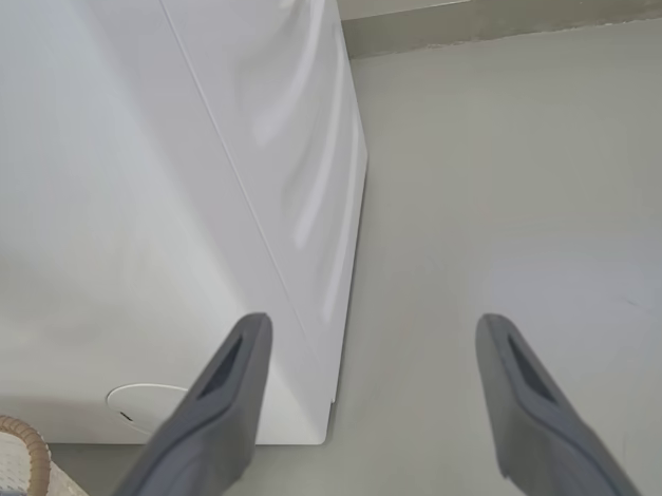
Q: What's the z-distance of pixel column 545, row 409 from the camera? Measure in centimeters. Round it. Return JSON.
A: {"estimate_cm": 8}
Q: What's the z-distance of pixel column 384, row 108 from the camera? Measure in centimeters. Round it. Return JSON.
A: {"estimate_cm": 79}
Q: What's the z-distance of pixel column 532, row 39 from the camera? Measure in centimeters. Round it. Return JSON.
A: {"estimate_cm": 85}
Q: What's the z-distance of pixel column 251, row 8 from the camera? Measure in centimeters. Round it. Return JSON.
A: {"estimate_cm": 32}
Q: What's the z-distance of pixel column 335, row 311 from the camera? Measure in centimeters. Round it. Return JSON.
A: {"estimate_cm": 47}
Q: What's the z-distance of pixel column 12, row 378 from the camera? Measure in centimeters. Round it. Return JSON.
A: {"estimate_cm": 39}
